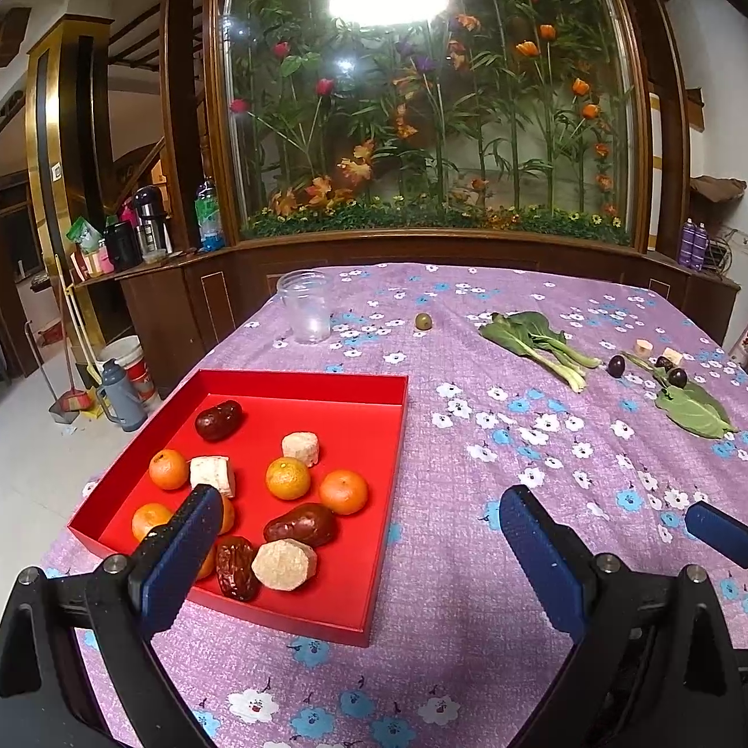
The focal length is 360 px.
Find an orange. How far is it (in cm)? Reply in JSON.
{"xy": [287, 475], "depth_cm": 24.5}
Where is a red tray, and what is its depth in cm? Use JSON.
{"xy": [355, 415], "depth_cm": 33.8}
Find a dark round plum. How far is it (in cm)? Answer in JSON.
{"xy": [615, 368], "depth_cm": 35.3}
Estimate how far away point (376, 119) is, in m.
1.09
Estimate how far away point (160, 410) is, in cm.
30.9
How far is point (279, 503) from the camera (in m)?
0.25
